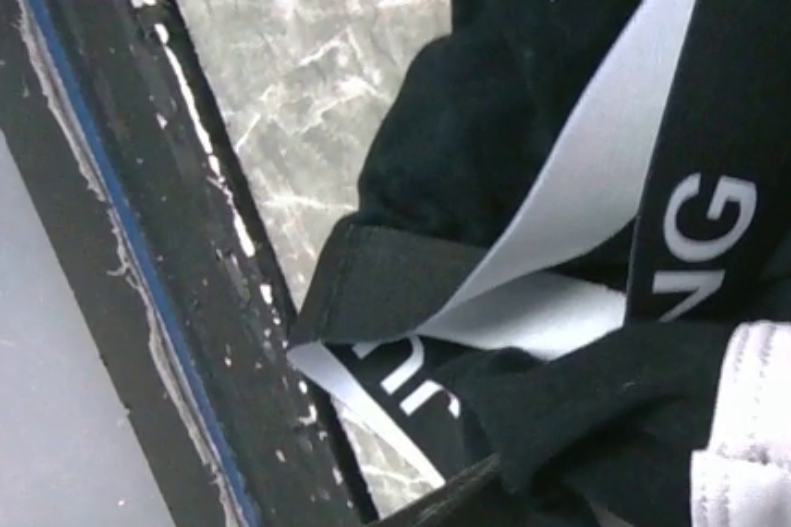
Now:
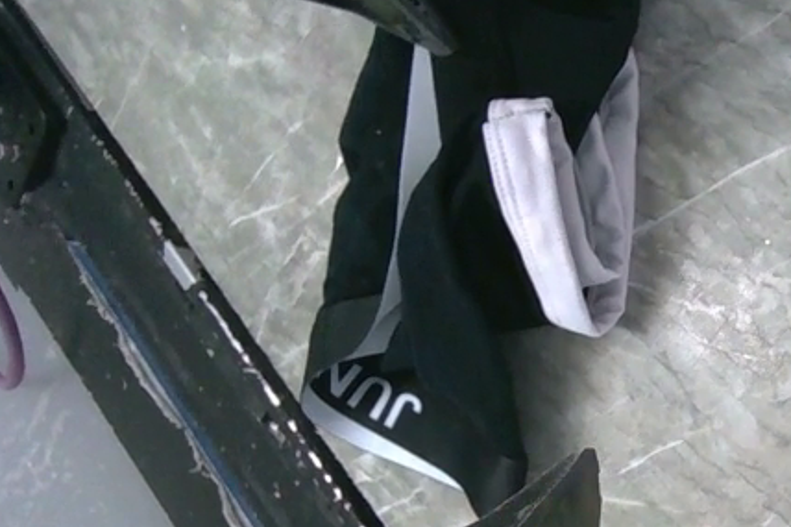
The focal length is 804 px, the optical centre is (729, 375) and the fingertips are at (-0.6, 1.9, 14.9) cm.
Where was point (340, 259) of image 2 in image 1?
[401, 159]
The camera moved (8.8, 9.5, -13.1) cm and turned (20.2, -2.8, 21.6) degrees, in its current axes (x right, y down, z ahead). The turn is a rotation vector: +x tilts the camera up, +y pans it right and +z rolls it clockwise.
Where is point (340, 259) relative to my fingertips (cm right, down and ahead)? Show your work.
Match in image 1: (401, 159)
Lens distortion: small
Without the rotation = (401, 159) rotated by (-20.2, 2.8, -21.6) degrees = (445, 567)
Disparity in y = 567 - 259 = 308 px
Pixels from centre = 567 - 375 = 192 px
Depth = (focal length × move down - pixels from centre × move ahead) / disparity = (804 × 9.5 - 192 × (-13.1)) / 308 = (7638 - (-2515.2)) / 308 = 10153.2 / 308 = 33.0 cm
Right of the camera = (x - centre x) × depth / focal length = (340 - 729) × 33.0 / 804 = -16.0 cm
Down from the camera = (y - centre y) × depth / focal length = (259 - 375) × 33.0 / 804 = -4.8 cm
From the fingertips = (right, down, depth) - fingertips = (-16.0, -4.8, 33.0) - (-0.6, 1.9, 14.9) = (-15.4, -6.7, 18.1) cm
Would closing now pinch that exact spot? no
